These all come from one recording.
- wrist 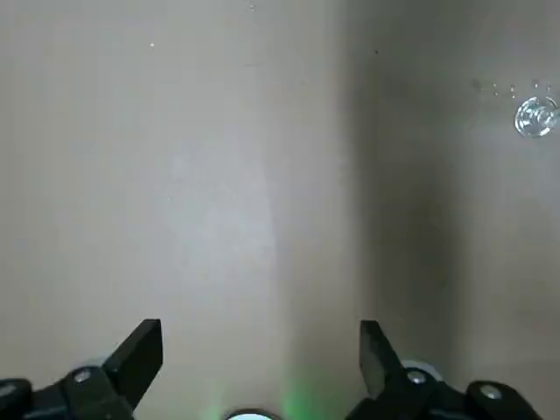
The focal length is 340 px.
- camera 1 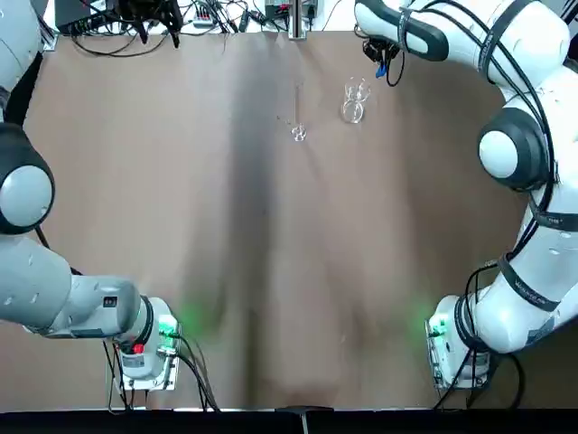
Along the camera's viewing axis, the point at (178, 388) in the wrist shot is 27 in out.
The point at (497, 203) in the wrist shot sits 22 in from the camera.
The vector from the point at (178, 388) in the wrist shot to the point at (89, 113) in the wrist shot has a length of 21 in.
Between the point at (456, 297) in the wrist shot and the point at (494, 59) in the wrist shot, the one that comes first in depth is the point at (494, 59) in the wrist shot.
